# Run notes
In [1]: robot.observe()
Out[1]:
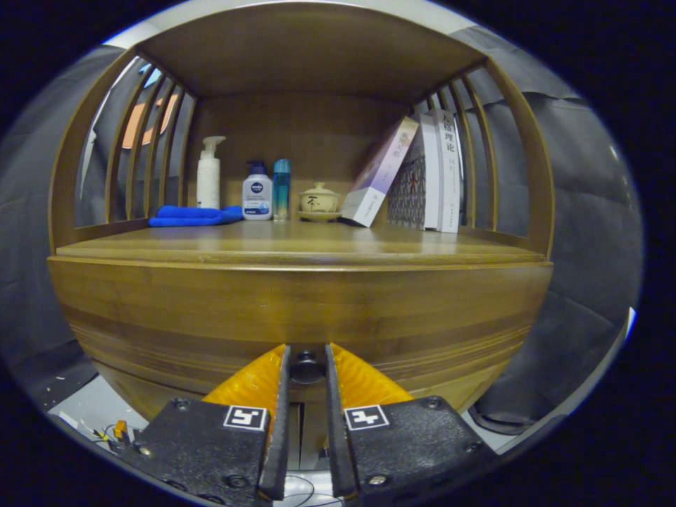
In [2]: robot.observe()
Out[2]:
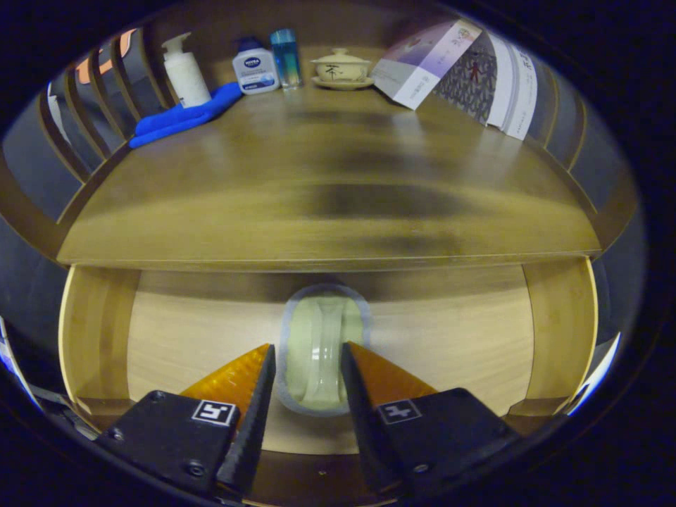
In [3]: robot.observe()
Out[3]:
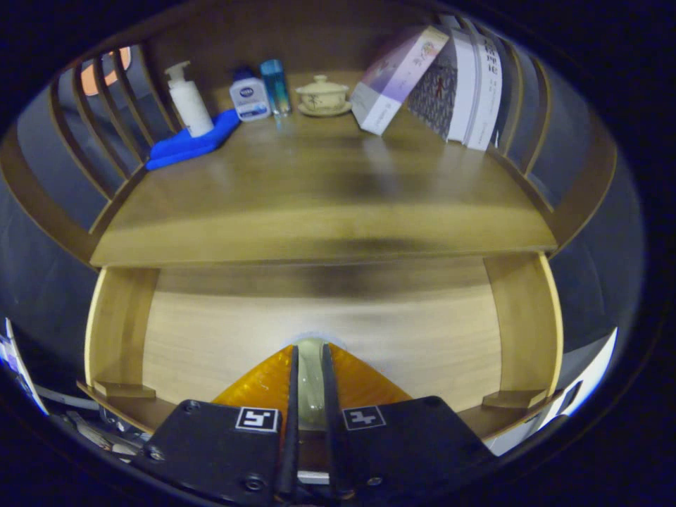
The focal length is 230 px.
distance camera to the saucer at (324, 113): 28.3 centimetres.
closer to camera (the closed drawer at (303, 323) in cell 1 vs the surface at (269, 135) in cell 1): The closed drawer at (303, 323) in cell 1.
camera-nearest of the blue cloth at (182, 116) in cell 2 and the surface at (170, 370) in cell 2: The surface at (170, 370) in cell 2.
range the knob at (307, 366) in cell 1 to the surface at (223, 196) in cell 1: 43.8 centimetres.
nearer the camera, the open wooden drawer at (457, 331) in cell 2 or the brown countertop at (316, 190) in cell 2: The brown countertop.
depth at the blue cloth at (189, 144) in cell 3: 23.7 centimetres.
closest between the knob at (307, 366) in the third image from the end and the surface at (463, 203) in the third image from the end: The knob at (307, 366) in the third image from the end.
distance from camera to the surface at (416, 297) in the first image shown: 14.8 centimetres.
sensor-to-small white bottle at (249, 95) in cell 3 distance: 26.0 centimetres.
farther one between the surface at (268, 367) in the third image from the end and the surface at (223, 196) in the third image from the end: The surface at (223, 196) in the third image from the end.
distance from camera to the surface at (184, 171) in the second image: 12.7 centimetres.
